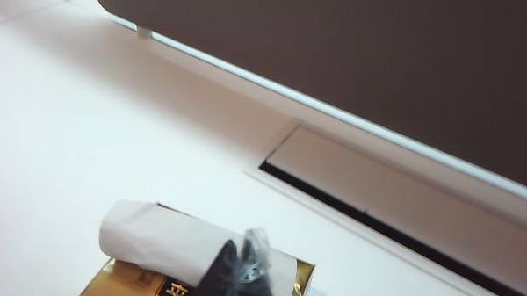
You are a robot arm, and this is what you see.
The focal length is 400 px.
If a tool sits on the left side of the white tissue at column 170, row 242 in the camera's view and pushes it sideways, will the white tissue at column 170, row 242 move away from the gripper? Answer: No.
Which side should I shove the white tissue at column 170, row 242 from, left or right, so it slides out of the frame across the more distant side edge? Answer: Left.
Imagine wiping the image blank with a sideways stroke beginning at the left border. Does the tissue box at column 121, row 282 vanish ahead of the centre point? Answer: Yes.
